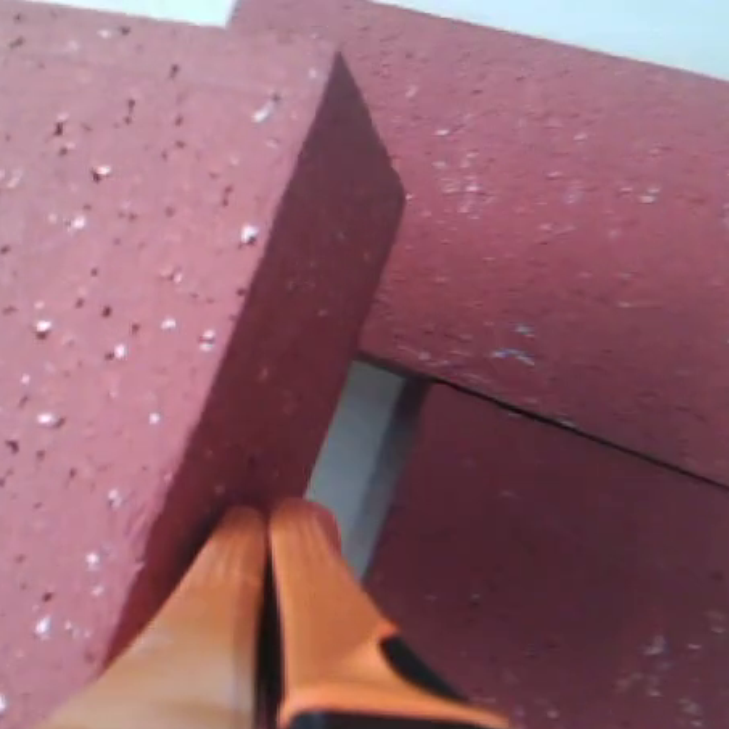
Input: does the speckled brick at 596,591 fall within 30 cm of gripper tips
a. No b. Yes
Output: b. Yes
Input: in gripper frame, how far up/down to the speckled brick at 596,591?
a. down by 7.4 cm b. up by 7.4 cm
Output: a. down by 7.4 cm
